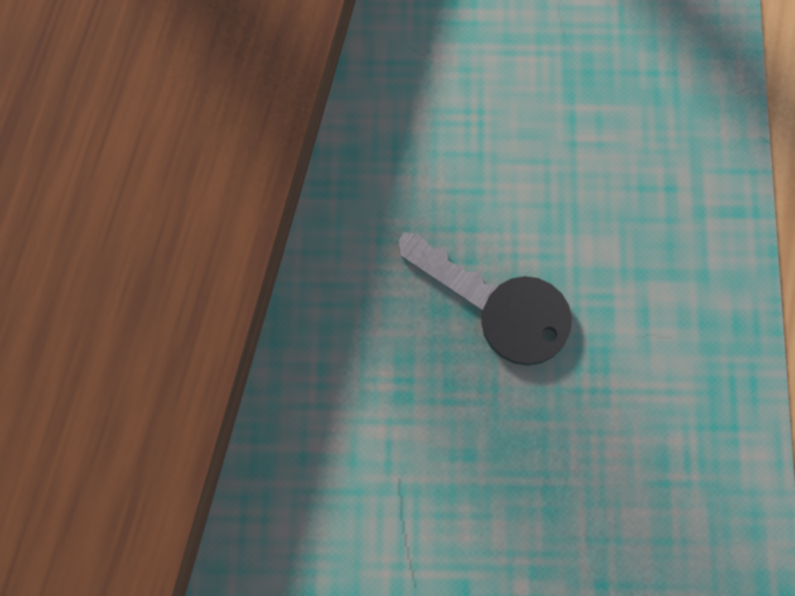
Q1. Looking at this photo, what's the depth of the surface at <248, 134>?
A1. 30.6 centimeters

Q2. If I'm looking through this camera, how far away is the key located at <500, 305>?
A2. 30.9 centimeters

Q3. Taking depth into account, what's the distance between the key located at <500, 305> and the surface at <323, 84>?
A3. 7.5 centimeters

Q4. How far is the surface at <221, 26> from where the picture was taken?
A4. 31.5 centimeters

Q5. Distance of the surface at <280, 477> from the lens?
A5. 30.0 centimeters

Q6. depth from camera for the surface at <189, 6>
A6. 31.6 centimeters

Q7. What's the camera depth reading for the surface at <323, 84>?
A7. 31.5 centimeters

